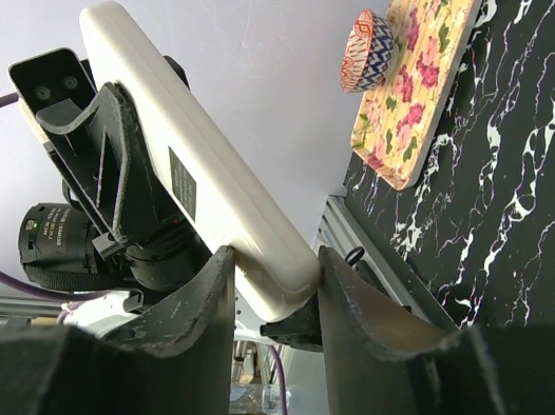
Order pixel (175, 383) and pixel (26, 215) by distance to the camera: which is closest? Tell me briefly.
Should be pixel (175, 383).
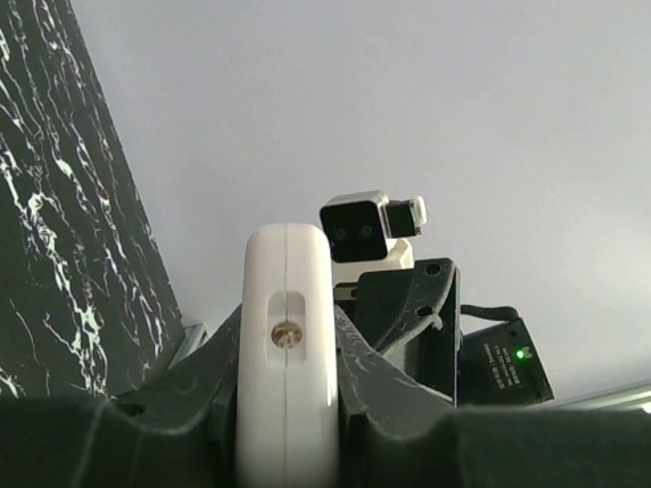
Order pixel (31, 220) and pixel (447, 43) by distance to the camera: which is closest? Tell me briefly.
Should be pixel (31, 220).
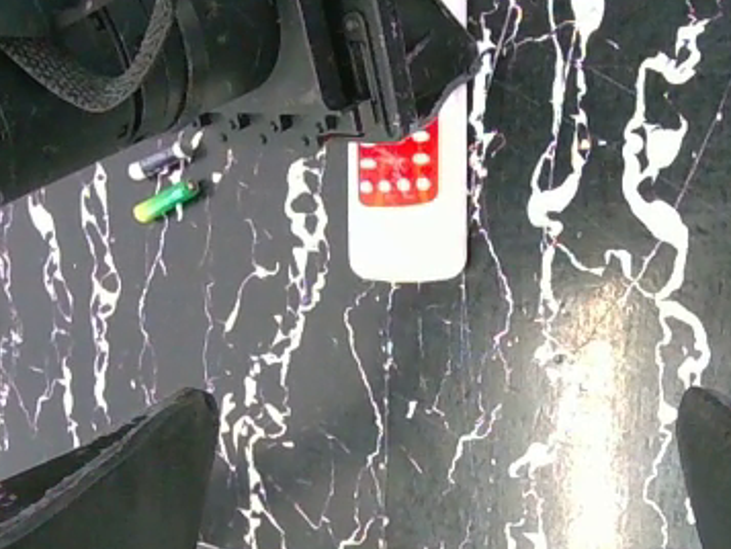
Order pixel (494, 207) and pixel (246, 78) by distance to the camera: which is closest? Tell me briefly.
Should be pixel (246, 78).
